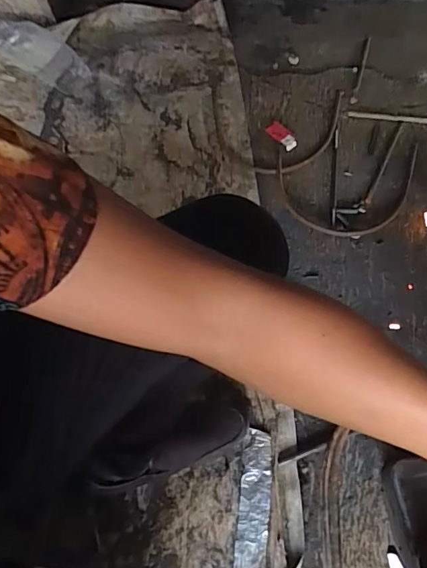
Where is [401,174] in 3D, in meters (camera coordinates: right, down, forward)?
(0.411, -0.230, 0.972)

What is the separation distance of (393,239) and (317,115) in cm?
38.3

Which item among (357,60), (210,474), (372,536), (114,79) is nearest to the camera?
(372,536)

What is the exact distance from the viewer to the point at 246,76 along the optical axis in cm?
117.6

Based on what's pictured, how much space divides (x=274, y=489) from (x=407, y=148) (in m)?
0.775

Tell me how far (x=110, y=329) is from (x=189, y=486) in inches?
20.93

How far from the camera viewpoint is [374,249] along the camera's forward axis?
883 millimetres

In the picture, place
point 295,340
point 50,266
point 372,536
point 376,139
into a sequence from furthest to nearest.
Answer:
point 376,139 → point 372,536 → point 295,340 → point 50,266

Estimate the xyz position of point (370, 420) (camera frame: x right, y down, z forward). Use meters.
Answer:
(0.104, 0.091, 0.282)

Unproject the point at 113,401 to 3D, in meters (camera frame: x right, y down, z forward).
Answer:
(-0.094, 0.118, 0.456)

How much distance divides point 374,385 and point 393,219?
716 mm

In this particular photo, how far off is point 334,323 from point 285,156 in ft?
2.775

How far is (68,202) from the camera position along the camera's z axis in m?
0.236

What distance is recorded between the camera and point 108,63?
130.7 centimetres

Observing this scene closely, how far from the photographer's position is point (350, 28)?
124.2 cm

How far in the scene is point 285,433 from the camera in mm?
728

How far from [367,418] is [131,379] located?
9.75 inches

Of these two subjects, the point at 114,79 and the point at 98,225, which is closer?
the point at 98,225

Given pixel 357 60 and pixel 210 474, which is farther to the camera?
pixel 357 60

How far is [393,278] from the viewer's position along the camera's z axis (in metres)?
0.845

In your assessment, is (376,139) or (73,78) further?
(73,78)

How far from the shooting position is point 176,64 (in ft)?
4.225

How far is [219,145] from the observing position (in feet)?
3.603
